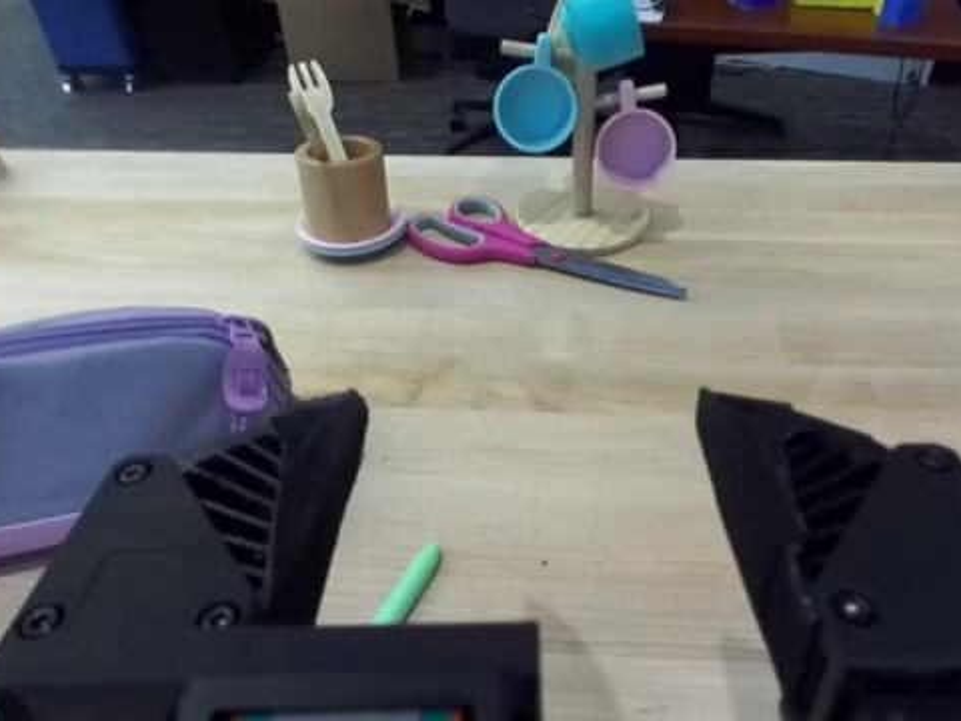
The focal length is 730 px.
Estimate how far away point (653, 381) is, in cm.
41.4
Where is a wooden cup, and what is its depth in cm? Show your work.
Pixel: (343, 187)
Endpoints: (303, 196), (384, 184)
Span in the image = sqrt((384 - 303)^2 + (196 - 184)^2) = 82 px
Physical span: about 5.5 cm
Depth = focal length * physical span / span in the image = 730 * 5.5 / 82 = 49.0 cm
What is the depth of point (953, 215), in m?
0.55
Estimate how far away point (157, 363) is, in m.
0.31
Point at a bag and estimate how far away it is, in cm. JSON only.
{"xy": [19, 407], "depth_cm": 29.7}
